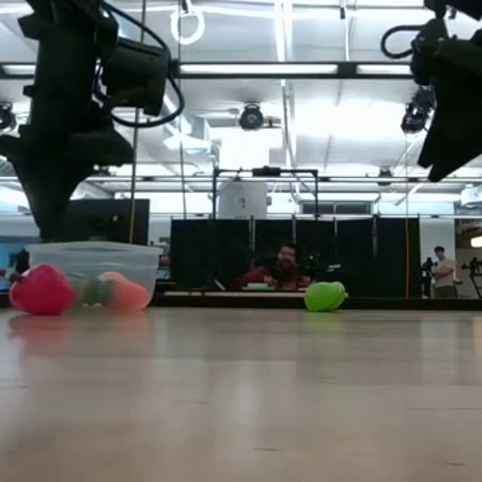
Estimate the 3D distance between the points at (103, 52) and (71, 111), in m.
0.08
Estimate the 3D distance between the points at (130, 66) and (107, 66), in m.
0.03
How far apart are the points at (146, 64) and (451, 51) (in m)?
0.32
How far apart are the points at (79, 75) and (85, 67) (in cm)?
1.2
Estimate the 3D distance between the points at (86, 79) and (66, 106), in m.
0.04
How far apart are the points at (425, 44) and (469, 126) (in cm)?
9.9
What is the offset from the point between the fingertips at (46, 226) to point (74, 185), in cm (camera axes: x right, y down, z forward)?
3.1, -4.5, -0.1
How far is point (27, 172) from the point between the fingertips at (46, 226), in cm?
6.0
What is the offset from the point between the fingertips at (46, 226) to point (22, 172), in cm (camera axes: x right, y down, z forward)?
-1.7, -5.7, -1.5
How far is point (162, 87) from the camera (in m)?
0.49
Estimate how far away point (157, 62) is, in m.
0.49
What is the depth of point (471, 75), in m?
0.36
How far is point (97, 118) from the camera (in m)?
0.49
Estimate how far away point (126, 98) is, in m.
0.50
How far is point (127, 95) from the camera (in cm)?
49.3
